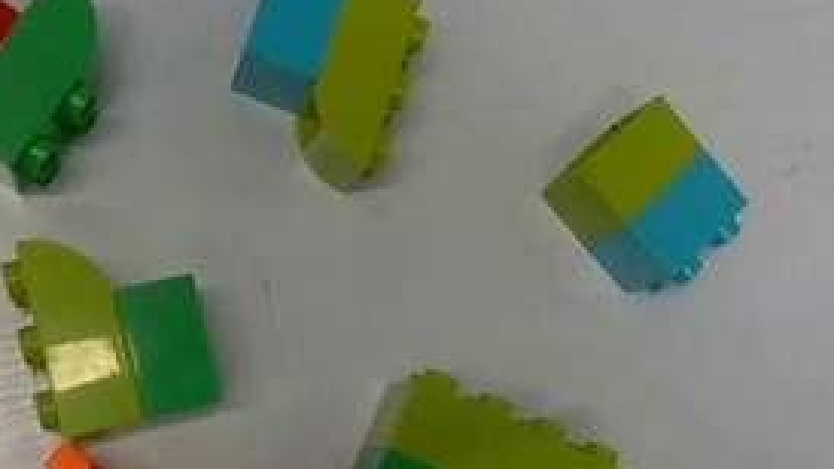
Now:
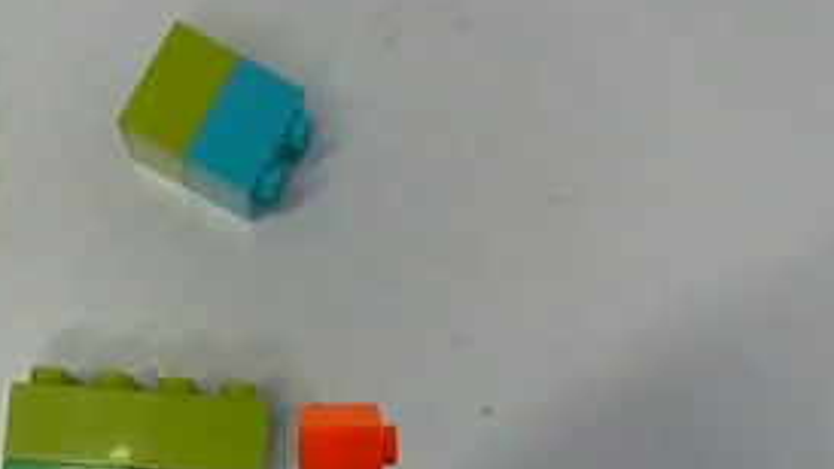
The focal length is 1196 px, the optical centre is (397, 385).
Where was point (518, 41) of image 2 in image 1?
out of view
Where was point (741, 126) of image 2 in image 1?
out of view
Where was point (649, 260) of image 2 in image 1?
out of view
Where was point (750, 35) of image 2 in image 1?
out of view
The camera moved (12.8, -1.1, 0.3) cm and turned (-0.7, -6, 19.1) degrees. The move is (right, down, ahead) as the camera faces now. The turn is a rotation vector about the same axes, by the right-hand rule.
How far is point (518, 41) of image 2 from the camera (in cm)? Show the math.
Match in image 1: out of view, so can't triangulate
Depth: about 34.6 cm
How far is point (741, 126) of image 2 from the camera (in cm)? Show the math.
Match in image 1: out of view, so can't triangulate
Depth: about 35.1 cm
